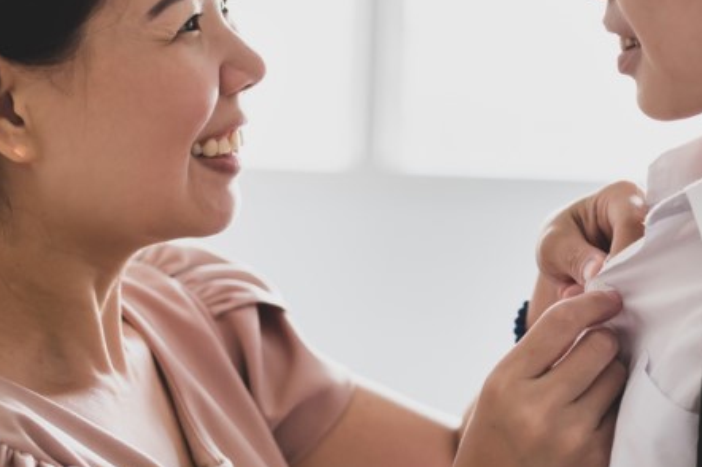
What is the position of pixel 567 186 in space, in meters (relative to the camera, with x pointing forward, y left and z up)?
(3.91, -0.66, 0.14)

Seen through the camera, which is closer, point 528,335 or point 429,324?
point 528,335

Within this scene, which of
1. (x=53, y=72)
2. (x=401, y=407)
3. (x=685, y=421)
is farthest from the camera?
(x=401, y=407)

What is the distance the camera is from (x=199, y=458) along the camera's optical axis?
1271 mm

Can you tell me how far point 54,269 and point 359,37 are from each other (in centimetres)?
291

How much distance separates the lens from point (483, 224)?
3.98 meters

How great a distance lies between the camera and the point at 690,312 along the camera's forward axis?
879mm

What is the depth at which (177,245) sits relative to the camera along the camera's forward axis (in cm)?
160

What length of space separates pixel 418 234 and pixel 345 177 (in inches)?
11.4

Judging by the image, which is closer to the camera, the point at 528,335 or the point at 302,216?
the point at 528,335

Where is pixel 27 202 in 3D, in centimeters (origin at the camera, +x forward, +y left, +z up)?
(123, 29, 3)

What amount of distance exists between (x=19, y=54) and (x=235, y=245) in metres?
3.03

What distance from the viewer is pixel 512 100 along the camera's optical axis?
13.3 ft

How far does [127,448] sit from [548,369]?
1.27 feet

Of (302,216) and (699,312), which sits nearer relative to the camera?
(699,312)

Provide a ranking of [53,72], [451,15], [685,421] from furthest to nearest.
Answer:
[451,15]
[53,72]
[685,421]

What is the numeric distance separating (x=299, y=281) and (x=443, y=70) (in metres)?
0.81

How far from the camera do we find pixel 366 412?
4.79 feet

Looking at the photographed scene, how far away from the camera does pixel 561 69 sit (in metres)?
4.00

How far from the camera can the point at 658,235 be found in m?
0.92

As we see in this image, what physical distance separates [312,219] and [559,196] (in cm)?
78

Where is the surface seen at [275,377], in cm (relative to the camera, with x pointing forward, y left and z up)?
(145, 8, -16)

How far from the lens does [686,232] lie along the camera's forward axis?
919 mm
